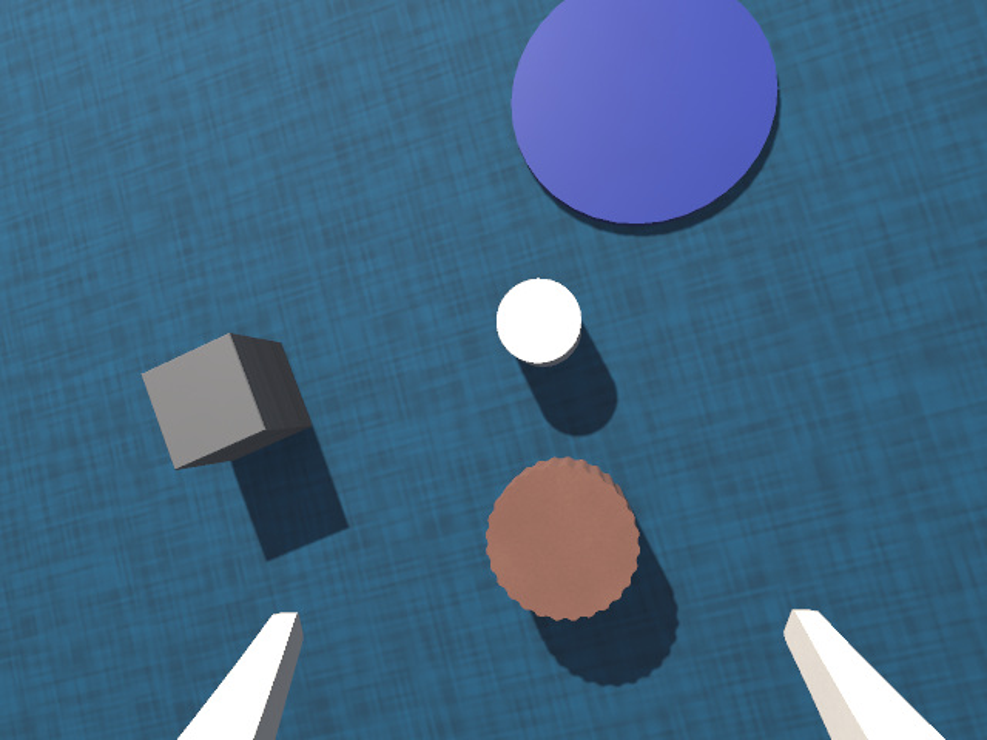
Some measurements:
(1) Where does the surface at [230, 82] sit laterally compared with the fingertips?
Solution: 12cm to the left
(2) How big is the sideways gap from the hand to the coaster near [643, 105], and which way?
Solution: 5cm to the right
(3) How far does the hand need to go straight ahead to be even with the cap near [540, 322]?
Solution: about 13cm
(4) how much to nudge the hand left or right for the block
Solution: 10cm to the left
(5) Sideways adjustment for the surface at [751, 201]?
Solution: 9cm to the right
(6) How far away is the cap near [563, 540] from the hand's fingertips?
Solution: about 10cm
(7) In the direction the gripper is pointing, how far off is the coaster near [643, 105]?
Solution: about 18cm
